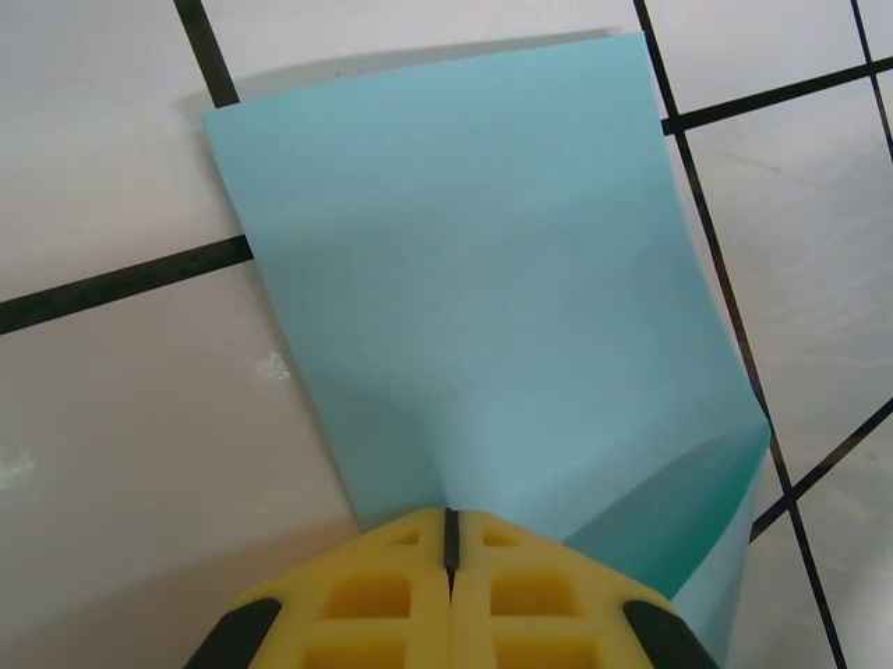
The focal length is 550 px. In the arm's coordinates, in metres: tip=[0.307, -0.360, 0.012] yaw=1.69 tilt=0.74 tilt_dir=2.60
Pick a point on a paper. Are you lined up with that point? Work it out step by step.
Paper: at (466, 230)
Going straight down, the gripper lands at: (439, 532)
Error right in the image: about 0.005 m
Error up in the image: about 0.056 m
Image right, in the arm's axes = (cos(yaw), sin(yaw)) = (cos(1.69), sin(1.69)) = (-0.119, 0.993)
Image up, in the arm's axes = (-sin(yaw), cos(yaw)) = (-0.993, -0.119)
Move = error right * image right + error up * image up = 0.005 * (-0.119, 0.993) + 0.056 * (-0.993, -0.119) = (-0.056, -0.002) m
Target = tip + move = (0.307, -0.360) + (-0.056, -0.002) = (0.251, -0.362) m
Distance to move = sqrt((-0.056)^2 + (-0.002)^2) = 0.056 m
Lined up (within 0.02 m)? 0.056 >= 0.02, so no
